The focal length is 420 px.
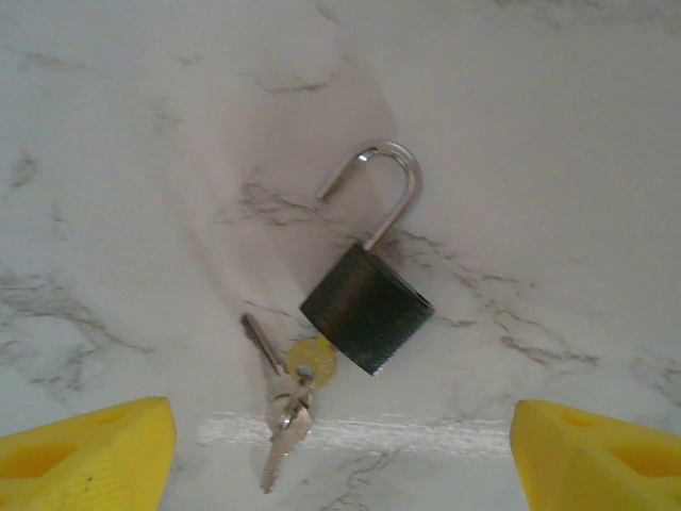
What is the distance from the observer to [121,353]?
0.500ft

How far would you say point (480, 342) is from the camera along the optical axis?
0.13 m

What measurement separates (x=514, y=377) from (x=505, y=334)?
0.047 ft

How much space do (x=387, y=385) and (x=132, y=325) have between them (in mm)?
93

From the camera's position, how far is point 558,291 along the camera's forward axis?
12.8 cm

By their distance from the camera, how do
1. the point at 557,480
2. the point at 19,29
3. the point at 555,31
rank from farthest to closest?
the point at 19,29, the point at 555,31, the point at 557,480

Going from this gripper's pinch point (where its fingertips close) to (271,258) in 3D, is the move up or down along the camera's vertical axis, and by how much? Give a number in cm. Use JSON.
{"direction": "up", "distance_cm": 3.6}

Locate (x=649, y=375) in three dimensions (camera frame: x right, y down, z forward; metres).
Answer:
(0.095, 0.036, 0.128)

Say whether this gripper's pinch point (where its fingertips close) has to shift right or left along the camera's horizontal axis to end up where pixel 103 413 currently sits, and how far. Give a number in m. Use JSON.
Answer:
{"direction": "left", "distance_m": 0.047}

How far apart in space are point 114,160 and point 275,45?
6.7cm

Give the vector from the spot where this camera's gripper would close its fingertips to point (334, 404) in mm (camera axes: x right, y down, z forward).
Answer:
(-3, 14, 50)

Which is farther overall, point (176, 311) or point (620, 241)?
point (176, 311)

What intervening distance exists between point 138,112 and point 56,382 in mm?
106

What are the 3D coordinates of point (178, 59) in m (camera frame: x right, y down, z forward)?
(-0.053, -0.065, 0.136)

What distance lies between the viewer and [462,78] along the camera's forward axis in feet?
0.41

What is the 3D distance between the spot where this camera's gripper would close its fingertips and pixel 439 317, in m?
0.06

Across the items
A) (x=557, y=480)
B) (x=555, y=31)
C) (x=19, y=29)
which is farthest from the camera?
(x=19, y=29)

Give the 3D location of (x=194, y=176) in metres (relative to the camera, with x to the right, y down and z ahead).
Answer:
(-0.049, -0.028, 0.140)

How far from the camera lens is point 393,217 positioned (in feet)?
0.43

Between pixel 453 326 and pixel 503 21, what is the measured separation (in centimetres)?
9.2

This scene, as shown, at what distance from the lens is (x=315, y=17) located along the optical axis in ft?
0.42

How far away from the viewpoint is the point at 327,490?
14.8 cm

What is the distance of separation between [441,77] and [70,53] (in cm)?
12.4

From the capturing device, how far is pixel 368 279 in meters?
0.12

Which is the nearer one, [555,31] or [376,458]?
[555,31]

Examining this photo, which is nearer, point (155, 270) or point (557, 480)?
point (557, 480)

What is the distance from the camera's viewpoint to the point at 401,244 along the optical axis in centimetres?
13.3
